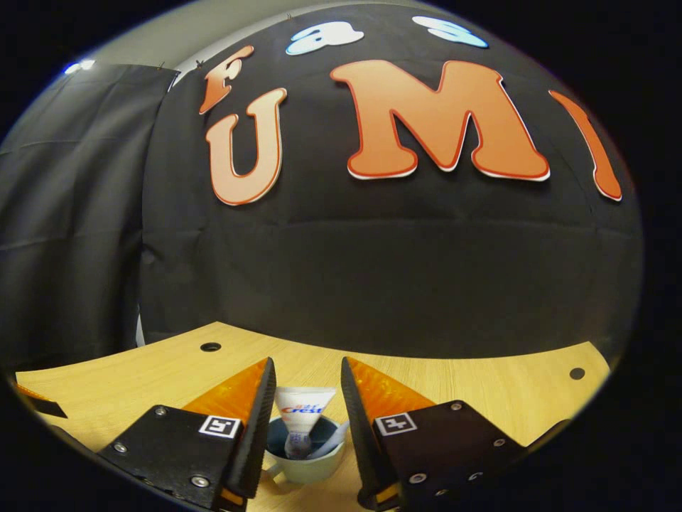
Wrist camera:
Operator: distance from camera to the spot at pixel [494, 229]? Give it in m.
Robot: about 0.312 metres
Operator: distance from camera to the spot at pixel [300, 264]? Give it in m.
Robot: about 0.475 metres
Operator: distance from camera to the spot at pixel [243, 146]? Give it in m.
Robot: about 0.476 metres
Operator: distance from camera to the spot at pixel [275, 239]? Give it in m.
Robot: about 0.487 metres
Operator: distance from camera to the spot at pixel [316, 301]? Give it in m.
Robot: about 0.480 metres
Operator: distance from camera to the spot at pixel [191, 397]? Give it in m.
Robot: about 0.268 metres
Operator: What's the camera's distance to the spot at pixel [141, 118]? Give it in m.
Robot: about 0.478 metres
